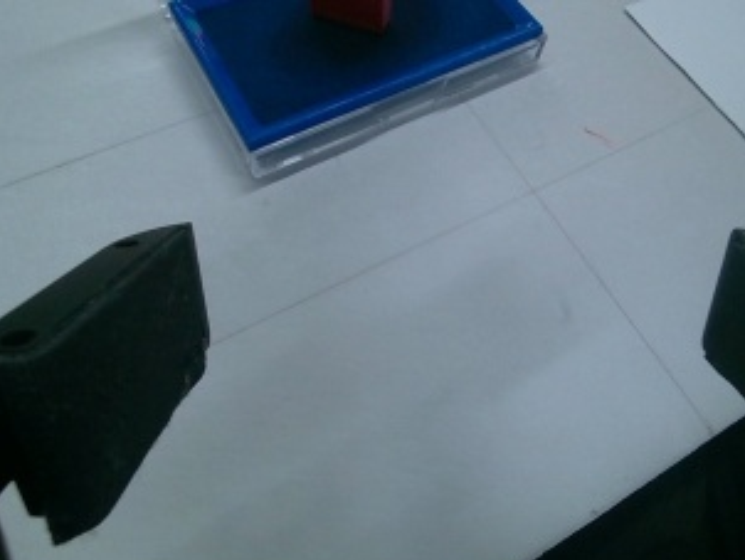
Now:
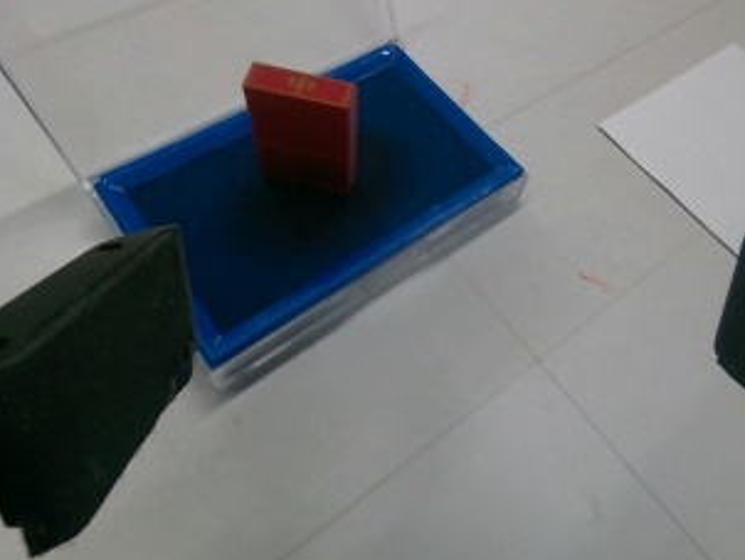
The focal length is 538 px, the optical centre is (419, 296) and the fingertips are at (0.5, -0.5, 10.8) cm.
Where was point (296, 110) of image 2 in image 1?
out of view
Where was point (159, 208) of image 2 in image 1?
[219, 27]
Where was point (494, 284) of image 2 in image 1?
[504, 128]
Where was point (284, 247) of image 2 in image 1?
[322, 68]
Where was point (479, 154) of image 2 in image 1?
[503, 11]
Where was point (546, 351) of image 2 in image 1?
[542, 185]
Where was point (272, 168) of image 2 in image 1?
[319, 6]
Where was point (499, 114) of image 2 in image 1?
out of view
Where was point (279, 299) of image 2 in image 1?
[313, 106]
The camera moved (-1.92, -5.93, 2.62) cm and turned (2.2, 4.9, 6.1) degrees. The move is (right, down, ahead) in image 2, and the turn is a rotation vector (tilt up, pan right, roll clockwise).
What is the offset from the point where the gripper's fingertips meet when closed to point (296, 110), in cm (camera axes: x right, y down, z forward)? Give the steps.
Match in image 1: out of view, so can't triangulate
Depth by eye ≈ 16.4 cm
Right of the camera = (x − centre x) × depth ÷ focal length = (296 − 419) × 16.4 ÷ 538 = -3.7 cm
Down from the camera = (y − centre y) × depth ÷ focal length = (110 − 296) × 16.4 ÷ 538 = -5.7 cm
Offset = (right, down, depth) − fingertips = (-3.7, -5.7, 16.4) − (0.5, -0.5, 10.8) = (-4.2, -5.2, 5.6) cm
Between the fingers? no
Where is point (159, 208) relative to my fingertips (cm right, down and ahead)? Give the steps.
Match in image 1: (219, 27)
Lens distortion: small
With the camera's turn undone = (219, 27) rotated by (-2.2, -4.9, -6.1) degrees = (142, 68)
Shift in y = 68 − 208 = -140 px
Pixels from centre = 68 − 296 = -228 px
Depth = (focal length × move down − pixels from centre × move ahead) ÷ shift = (538 × (-5.93) − (-228) × 2.62) ÷ (-140) = (-3190.34 − (-597.36)) ÷ (-140) = -2592.98 ÷ (-140) = 18.5 cm
Right of the camera = (x − centre x) × depth ÷ focal length = (159 − 419) × 18.5 ÷ 538 = -8.9 cm
Down from the camera = (y − centre y) × depth ÷ focal length = (208 − 296) × 18.5 ÷ 538 = -3.0 cm
Offset = (right, down, depth) − fingertips = (-8.9, -3.0, 18.5) − (0.5, -0.5, 10.8) = (-9.4, -2.5, 7.7) cm
Between the fingers? no
